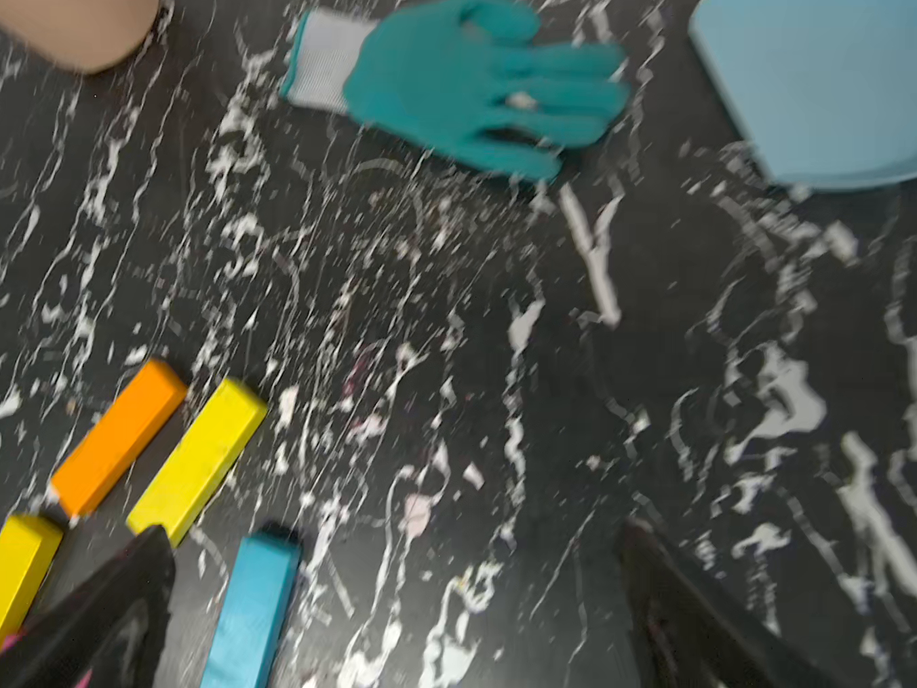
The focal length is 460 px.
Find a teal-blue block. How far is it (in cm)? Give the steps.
Position in the image: (253, 616)
Endpoints: (223, 601), (288, 619)
Size in the image = √((288 − 223)² + (619 − 601)²) = 67 px
True size ≈ 3.4 cm
Depth = focal length × true size / size in the image = 460 × 3.4 / 67 = 23.3 cm
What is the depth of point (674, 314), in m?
0.241
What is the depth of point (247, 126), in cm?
33.7
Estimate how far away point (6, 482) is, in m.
0.296
